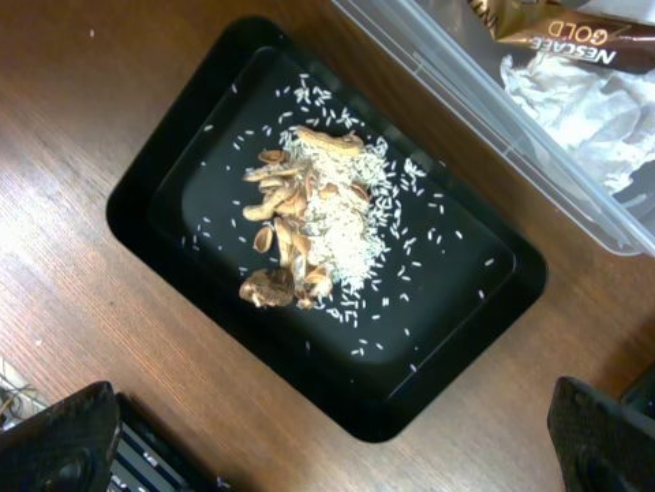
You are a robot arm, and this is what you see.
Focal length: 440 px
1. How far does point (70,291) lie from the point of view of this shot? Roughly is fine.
15 inches.
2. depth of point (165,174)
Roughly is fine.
14 inches.
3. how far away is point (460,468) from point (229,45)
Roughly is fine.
15 inches.
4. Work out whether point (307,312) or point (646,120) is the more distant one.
Point (307,312).
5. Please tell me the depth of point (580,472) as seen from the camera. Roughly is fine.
3 inches.
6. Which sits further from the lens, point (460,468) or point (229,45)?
Point (460,468).
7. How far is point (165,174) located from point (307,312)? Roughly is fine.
6 inches.
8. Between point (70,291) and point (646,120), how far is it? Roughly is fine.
18 inches.
